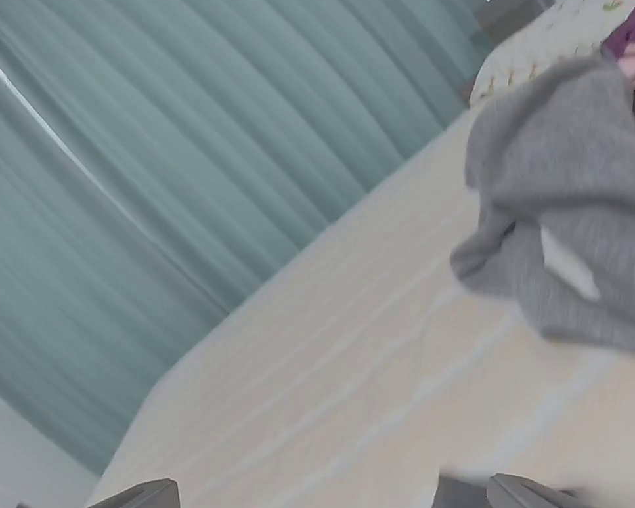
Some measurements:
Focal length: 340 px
Measured from the camera, pixel x=480, y=26 is 1.2 m away.
The camera's distance to pixel x=62, y=267 comes out to 1.4 m.
Pixel x=430, y=113 sits 1.3 m from the camera.
Comparing how far pixel x=627, y=251 and pixel x=275, y=211 are from the camera, the nearer is pixel x=627, y=251.
The distance from pixel x=430, y=113 to pixel x=624, y=348 is 1.4 m.
